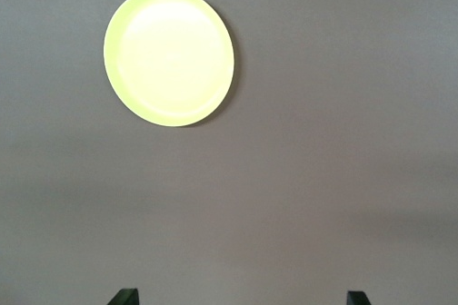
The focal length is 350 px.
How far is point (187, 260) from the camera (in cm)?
59.1
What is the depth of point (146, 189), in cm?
56.1
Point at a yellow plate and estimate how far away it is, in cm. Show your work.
Pixel: (168, 43)
Edge pixels: (104, 56), (233, 56)
Size in the image = 233 - 104 = 129 px
Real size ≈ 18.3 cm
Depth = focal length * real size / size in the image = 350 * 18.3 / 129 = 49.7 cm
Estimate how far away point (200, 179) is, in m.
0.548
